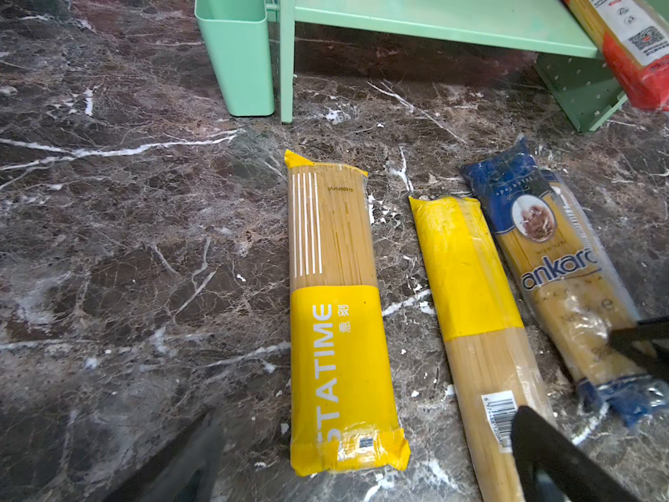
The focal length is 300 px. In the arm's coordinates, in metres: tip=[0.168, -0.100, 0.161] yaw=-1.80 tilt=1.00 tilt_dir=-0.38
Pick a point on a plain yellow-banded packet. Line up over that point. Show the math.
Plain yellow-banded packet: at (346, 425)
Spot straight below the gripper: (320, 429)
Error right in the image ≈ 0.017 m
Error up in the image ≈ 0.002 m
Image right, in the arm's axes = (cos(yaw), sin(yaw)) = (cos(-1.80), sin(-1.80)) = (-0.227, -0.974)
Image up, in the arm's axes = (-sin(yaw), cos(yaw)) = (0.974, -0.227)
Move = error right × image right + error up × image up = 0.017 × (-0.227, -0.974) + 0.002 × (0.974, -0.227) = (-0.002, -0.017) m
New position = tip + move = (0.168, -0.100) + (-0.002, -0.017) = (0.166, -0.117) m
Length of the move = √((-0.002)² + (-0.017)²) = 0.017 m
Lined up to begin with (within 0.02 m)? 0.017 < 0.02, so yes
